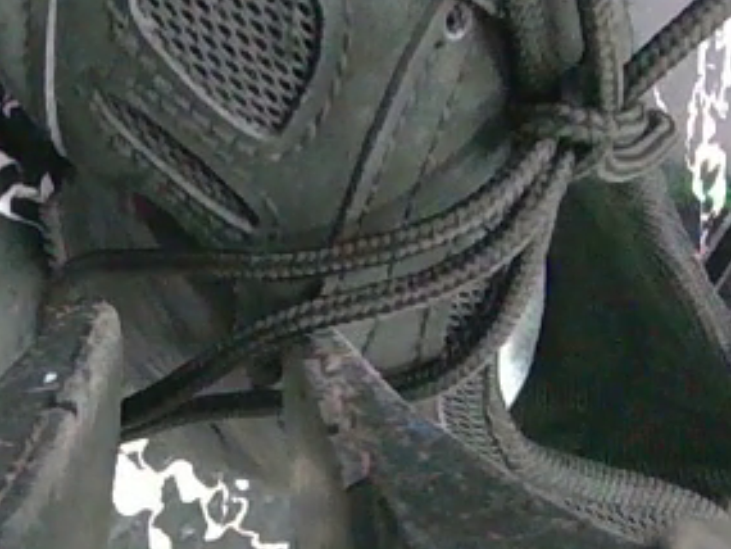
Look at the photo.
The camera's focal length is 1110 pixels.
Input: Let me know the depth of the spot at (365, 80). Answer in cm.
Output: About 12.6 cm.
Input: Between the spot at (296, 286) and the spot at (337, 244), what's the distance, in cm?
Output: About 0.9 cm.
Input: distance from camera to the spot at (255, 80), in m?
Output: About 0.124 m.
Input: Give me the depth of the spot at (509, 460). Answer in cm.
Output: About 17.6 cm.
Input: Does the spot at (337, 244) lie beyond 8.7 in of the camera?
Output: No.
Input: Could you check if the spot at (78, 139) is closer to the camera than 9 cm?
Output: No.
